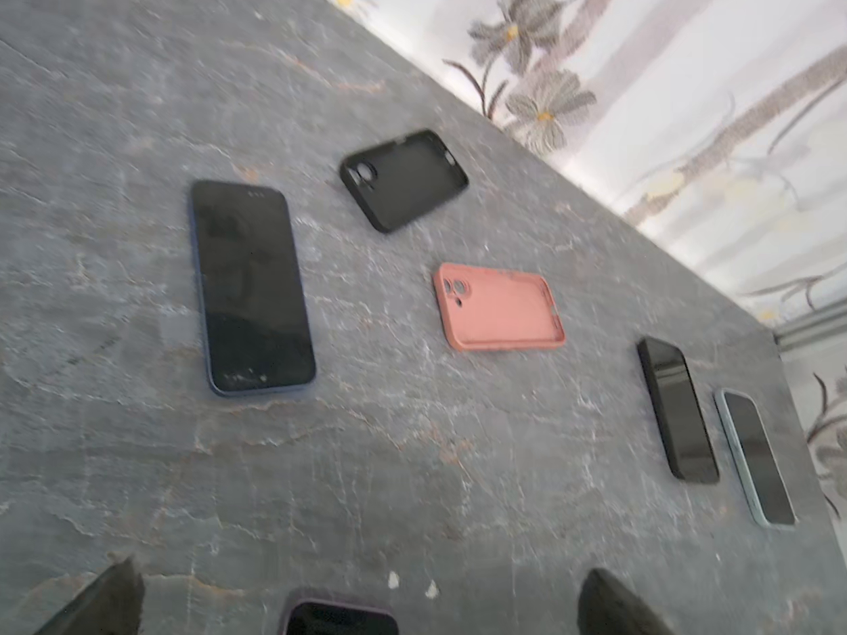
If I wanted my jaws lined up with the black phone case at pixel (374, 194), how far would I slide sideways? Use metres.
right 0.018 meters
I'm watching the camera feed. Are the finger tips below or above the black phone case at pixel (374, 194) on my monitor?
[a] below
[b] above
a
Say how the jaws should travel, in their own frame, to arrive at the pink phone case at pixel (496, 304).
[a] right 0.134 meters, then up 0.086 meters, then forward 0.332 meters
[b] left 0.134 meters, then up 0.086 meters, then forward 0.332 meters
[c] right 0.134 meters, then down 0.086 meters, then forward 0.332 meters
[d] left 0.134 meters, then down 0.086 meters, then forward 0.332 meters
c
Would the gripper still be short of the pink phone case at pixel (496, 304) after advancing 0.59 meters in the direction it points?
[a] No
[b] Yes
a
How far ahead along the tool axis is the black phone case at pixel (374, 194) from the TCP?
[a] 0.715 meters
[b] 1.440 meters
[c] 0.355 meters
c
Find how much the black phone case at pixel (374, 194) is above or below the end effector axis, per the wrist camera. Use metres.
up 0.006 meters
